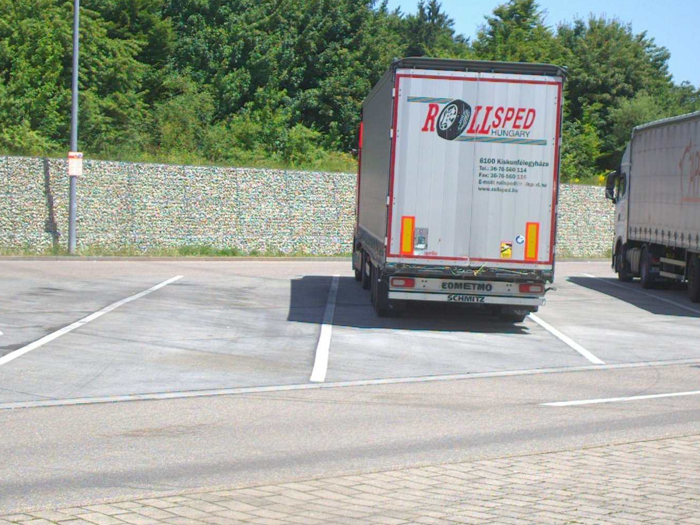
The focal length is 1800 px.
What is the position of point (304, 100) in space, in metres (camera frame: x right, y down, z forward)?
(-1.50, -5.27, 58.86)

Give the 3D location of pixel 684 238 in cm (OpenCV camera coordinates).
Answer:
(743, -54, 3993)

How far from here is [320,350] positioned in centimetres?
2254

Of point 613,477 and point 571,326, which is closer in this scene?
point 613,477

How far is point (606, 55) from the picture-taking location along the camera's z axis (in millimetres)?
70915

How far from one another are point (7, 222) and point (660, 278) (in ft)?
55.8

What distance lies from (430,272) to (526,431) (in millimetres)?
12757

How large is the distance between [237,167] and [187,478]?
42.2 m

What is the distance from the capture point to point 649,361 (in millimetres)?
23118

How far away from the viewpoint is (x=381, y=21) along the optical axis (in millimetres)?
61187

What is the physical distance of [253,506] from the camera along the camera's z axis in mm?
9037

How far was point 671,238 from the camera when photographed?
136 feet

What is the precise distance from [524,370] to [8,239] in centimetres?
2805

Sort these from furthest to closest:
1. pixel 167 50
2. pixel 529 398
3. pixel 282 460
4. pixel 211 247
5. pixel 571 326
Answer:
1. pixel 167 50
2. pixel 211 247
3. pixel 571 326
4. pixel 529 398
5. pixel 282 460

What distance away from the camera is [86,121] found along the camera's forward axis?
51884 mm

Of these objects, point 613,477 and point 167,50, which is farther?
point 167,50

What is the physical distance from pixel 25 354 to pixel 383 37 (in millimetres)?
42175

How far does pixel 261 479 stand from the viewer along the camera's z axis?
10999 millimetres

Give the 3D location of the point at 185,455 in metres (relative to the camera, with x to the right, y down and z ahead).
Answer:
(-1.12, 1.31, 12.22)

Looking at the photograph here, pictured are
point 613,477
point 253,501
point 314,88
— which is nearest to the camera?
point 253,501

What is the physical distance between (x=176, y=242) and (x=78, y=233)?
3.38 meters

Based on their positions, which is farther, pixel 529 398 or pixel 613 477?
pixel 529 398

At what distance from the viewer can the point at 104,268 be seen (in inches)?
1636
